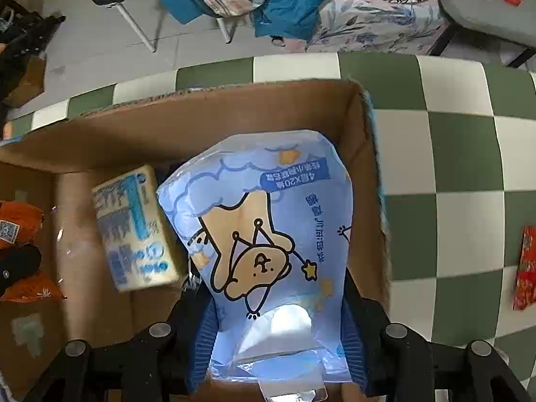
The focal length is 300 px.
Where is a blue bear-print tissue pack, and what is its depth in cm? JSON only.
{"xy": [265, 247], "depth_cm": 9.4}
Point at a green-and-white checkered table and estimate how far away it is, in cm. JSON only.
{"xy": [461, 142], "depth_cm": 22.7}
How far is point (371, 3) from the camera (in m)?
0.613
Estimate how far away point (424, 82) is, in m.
0.233
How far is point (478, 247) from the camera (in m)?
0.220
